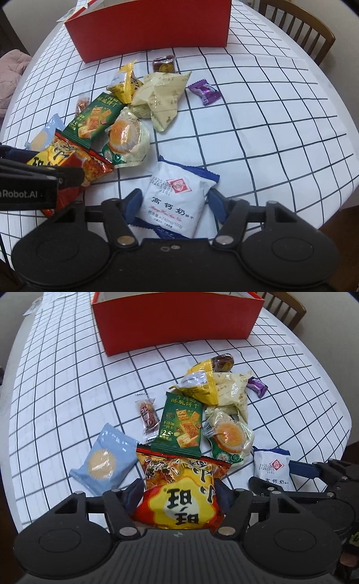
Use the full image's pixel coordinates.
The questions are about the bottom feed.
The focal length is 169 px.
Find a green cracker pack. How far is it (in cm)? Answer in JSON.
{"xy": [182, 424], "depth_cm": 19.2}
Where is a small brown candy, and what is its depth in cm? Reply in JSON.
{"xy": [147, 416], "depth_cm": 21.0}
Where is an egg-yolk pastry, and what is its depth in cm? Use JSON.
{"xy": [228, 438], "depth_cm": 18.1}
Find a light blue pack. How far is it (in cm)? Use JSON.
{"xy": [105, 460], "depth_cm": 17.9}
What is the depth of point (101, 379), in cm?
23.1
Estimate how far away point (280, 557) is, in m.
0.039
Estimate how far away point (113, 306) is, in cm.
15.7
